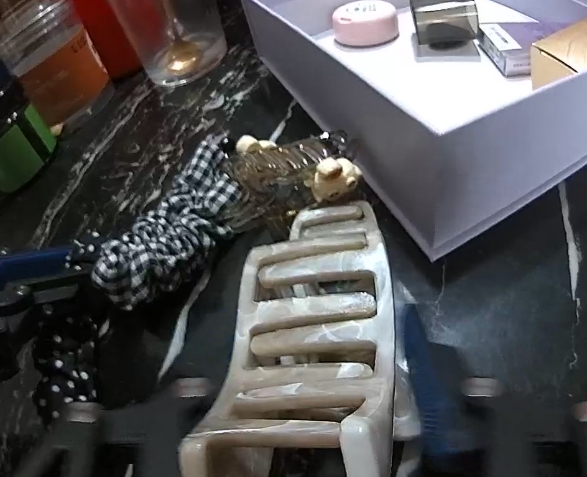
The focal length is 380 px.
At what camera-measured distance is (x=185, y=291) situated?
0.530 feet

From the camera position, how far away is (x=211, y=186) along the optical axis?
0.171 m

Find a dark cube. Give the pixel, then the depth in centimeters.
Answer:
(441,20), 20.2 centimeters

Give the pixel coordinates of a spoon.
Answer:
[171,18]

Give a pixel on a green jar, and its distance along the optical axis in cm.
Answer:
(12, 145), 23.7 cm

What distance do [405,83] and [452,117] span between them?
0.143 feet

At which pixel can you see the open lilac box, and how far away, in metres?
[500,153], 0.112 metres

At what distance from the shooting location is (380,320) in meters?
0.084

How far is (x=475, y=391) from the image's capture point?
7.3 cm

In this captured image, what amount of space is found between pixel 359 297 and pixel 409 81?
0.562ft

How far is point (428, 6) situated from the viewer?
0.671 feet

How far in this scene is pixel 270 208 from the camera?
14.8 centimetres

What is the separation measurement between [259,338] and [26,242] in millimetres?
221

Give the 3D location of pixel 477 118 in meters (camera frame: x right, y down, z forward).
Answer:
(0.053, -0.034, 0.097)

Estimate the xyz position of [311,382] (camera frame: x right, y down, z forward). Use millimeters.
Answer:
(3, 31, 78)

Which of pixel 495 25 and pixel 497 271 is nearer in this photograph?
pixel 497 271

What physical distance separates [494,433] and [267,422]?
45 mm

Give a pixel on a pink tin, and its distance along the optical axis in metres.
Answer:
(365, 22), 0.232 metres

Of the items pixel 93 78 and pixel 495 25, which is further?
pixel 93 78

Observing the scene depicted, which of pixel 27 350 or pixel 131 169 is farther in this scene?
pixel 131 169

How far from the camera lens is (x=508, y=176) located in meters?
0.122

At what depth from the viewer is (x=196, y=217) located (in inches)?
6.30
